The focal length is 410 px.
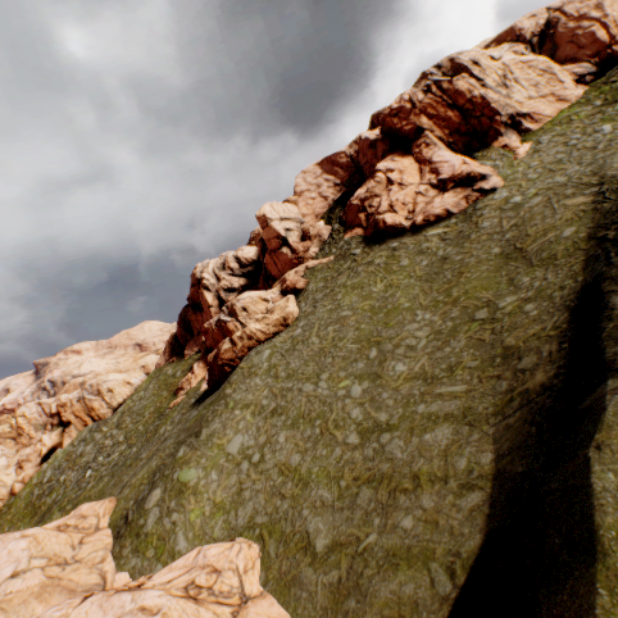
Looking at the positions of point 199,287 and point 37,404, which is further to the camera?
point 37,404

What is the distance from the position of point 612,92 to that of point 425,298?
27486 mm

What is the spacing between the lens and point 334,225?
48548 millimetres

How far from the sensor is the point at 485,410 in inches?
731

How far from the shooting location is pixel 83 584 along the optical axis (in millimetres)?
19230

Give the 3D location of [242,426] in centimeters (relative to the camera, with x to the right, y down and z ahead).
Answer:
(-466, 821, 2802)

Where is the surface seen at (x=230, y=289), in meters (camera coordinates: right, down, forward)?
(-11.45, -2.75, 58.25)

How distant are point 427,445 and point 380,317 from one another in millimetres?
13131

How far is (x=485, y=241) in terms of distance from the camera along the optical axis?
31.3 metres

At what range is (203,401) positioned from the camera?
37313mm

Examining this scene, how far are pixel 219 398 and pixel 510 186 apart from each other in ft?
97.1

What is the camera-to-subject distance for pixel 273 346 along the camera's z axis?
114 feet

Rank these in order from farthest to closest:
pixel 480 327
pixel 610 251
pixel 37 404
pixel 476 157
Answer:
pixel 37 404 → pixel 476 157 → pixel 480 327 → pixel 610 251

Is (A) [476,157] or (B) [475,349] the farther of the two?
(A) [476,157]

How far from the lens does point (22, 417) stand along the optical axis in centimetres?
6533

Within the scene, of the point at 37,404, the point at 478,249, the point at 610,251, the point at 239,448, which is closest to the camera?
the point at 610,251

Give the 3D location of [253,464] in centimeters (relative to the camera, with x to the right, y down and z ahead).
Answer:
(-350, 967, 2485)

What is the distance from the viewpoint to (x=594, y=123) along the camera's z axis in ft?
120

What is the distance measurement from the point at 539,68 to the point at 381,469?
44539 mm

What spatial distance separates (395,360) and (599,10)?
44285 millimetres

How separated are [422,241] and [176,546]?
2961 cm

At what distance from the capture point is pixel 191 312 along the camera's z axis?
60345mm

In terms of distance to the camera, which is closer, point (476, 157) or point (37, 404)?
point (476, 157)
